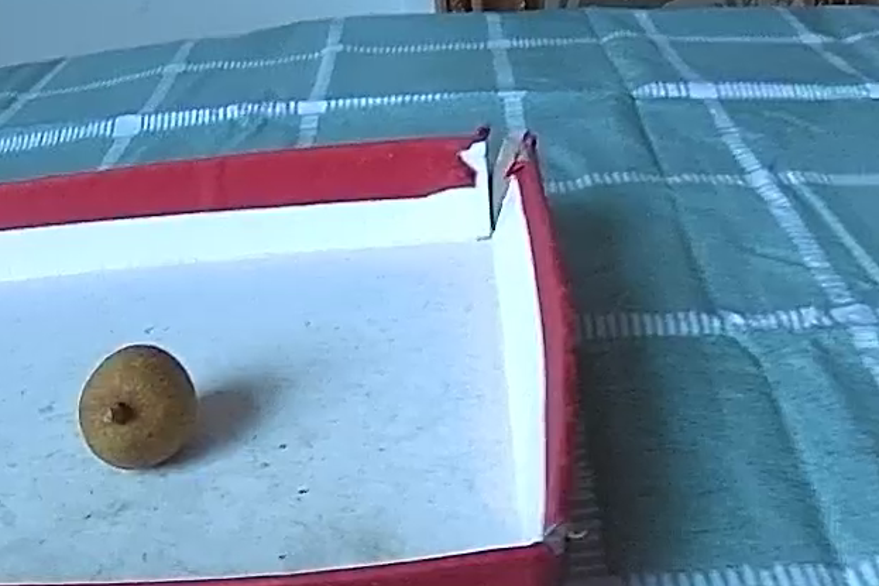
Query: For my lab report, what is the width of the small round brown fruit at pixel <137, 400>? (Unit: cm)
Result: About 2.8 centimetres.
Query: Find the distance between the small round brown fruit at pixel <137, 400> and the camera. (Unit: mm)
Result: About 245 millimetres.
